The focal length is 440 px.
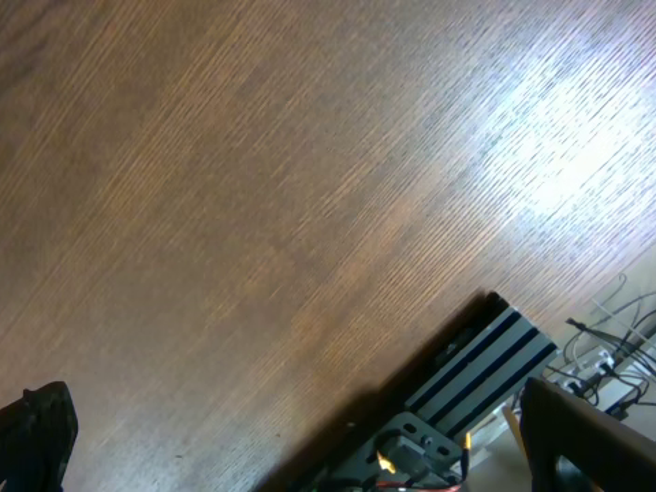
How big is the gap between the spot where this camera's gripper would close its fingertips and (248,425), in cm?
27.2

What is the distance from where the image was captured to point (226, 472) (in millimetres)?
354

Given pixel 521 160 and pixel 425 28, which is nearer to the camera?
pixel 425 28

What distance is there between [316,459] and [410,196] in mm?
225

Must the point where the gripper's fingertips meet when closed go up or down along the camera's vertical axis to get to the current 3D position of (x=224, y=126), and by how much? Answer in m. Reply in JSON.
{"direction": "up", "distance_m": 0.106}

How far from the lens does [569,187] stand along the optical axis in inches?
11.78

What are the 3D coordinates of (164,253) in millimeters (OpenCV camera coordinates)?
(-108, 5, 285)

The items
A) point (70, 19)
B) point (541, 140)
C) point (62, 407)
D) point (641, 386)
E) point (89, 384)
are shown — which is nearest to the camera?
point (62, 407)

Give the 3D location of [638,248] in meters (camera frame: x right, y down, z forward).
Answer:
(0.210, 0.001, 0.319)

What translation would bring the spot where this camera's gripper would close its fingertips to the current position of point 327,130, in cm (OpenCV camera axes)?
(0.8, -10.4, 17.5)

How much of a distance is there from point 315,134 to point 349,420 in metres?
0.219

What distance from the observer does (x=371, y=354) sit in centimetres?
32.8

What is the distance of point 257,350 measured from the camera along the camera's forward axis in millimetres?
317

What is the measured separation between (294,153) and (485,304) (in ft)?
0.561

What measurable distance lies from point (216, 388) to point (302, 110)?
209 millimetres

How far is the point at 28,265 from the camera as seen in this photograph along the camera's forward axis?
277mm

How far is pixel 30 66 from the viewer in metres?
0.237

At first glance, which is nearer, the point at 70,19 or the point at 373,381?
the point at 70,19

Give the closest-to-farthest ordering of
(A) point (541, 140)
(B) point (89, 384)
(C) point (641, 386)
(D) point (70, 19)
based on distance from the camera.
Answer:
(D) point (70, 19) → (A) point (541, 140) → (B) point (89, 384) → (C) point (641, 386)

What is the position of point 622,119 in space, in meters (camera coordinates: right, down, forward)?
(0.179, -0.078, 0.287)

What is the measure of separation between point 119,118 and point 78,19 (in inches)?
2.19

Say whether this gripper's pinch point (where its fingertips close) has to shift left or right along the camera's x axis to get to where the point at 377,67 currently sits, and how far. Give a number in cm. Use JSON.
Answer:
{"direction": "right", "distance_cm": 3.7}

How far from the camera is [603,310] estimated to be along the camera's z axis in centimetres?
114.2

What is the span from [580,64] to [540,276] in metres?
0.136

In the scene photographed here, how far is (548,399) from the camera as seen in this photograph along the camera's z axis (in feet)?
0.293

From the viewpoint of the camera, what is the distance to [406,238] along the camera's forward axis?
29.9cm

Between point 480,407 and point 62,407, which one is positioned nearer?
point 62,407
